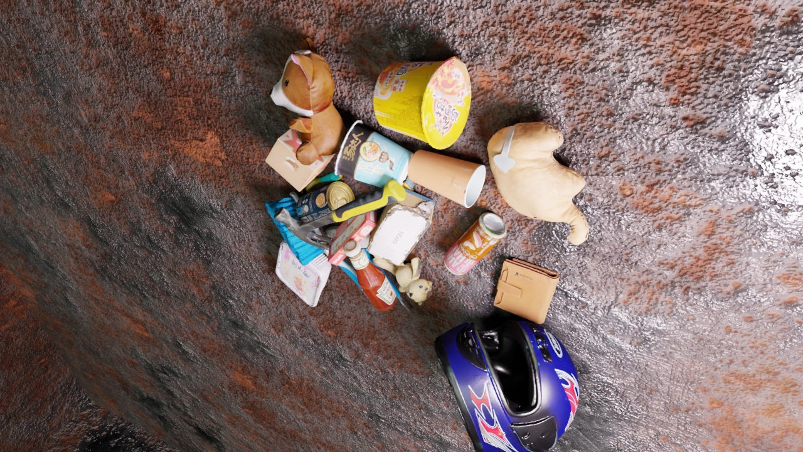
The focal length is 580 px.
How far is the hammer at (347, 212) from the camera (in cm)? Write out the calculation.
Opposite edges: (276, 220), (404, 187)
Physical size parallel to the image plane ≈ 25.5 cm
Size in pixels = √((404 - 276)² + (220 - 187)²) = 132 px
Depth = focal length × physical size / size in pixels = 580 × 25.5 / 132 = 112.0 cm
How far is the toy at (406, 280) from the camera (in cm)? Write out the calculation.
Opposite edges: (377, 256), (421, 304)
Physical size parallel to the image plane ≈ 14.0 cm
Size in pixels = √((421 - 377)² + (304 - 256)²) = 65 px
Depth = focal length × physical size / size in pixels = 580 × 14.0 / 65 = 124.9 cm
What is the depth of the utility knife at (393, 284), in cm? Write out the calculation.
Opposite edges: (366, 248), (410, 312)
Physical size parallel to the image plane ≈ 17.6 cm
Size in pixels = √((410 - 366)² + (312 - 248)²) = 78 px
Depth = focal length × physical size / size in pixels = 580 × 17.6 / 78 = 130.9 cm
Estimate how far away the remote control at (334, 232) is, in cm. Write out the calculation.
Opposite edges: (326, 230), (372, 230)
Physical size parallel to the image plane ≈ 10.2 cm
Size in pixels = 372 - 326 = 46 px
Depth = focal length × physical size / size in pixels = 580 × 10.2 / 46 = 128.6 cm
